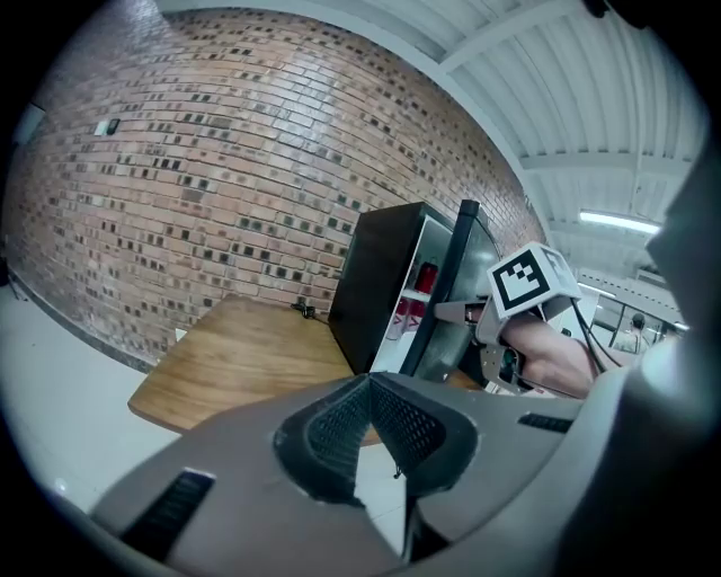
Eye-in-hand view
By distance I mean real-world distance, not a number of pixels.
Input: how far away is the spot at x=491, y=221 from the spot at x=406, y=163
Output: About 1.02 m.
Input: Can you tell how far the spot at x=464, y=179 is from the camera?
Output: About 1.06 m.
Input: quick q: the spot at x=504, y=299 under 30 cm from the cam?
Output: Yes.
